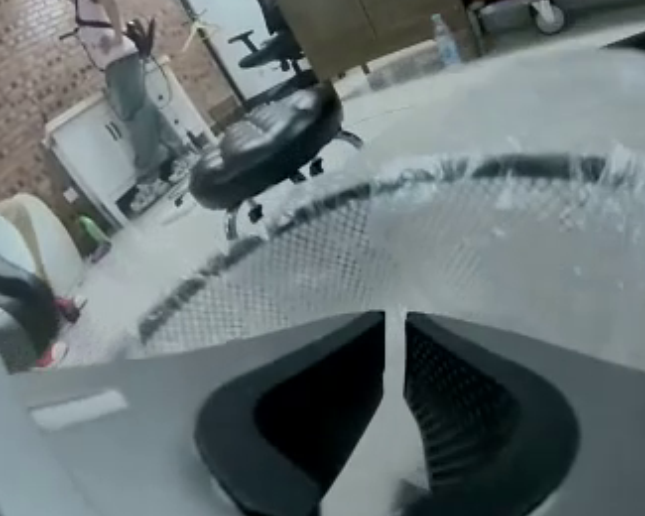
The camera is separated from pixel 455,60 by 0.828 meters.
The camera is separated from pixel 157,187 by 1.923 meters.
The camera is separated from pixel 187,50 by 2.217 meters.
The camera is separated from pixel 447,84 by 0.816 meters.
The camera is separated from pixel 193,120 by 2.162 meters.
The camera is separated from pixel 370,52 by 1.048 meters.
